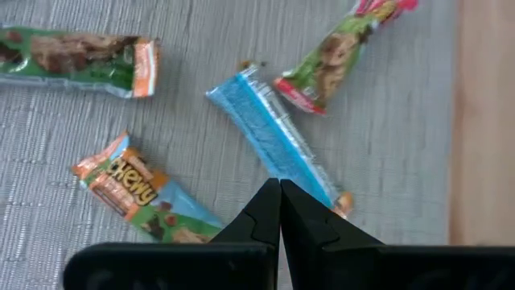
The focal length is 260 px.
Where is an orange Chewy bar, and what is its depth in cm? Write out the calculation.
Location: (137, 193)
Edges: (127, 219), (167, 176)
Span in the image = √((167 - 127)² + (219 - 176)²) = 59 px
True span ≈ 3.4 cm
Distance from the camera = focal length · true span / span in the image = 260 · 3.4 / 59 = 15.0 cm
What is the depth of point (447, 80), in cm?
22.8
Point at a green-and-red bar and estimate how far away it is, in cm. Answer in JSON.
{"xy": [343, 48], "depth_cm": 18.9}
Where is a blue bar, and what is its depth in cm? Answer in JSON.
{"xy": [278, 145], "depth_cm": 17.8}
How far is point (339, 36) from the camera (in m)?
0.189
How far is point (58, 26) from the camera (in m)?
0.162
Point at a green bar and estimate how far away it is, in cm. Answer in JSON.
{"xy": [72, 55], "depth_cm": 15.0}
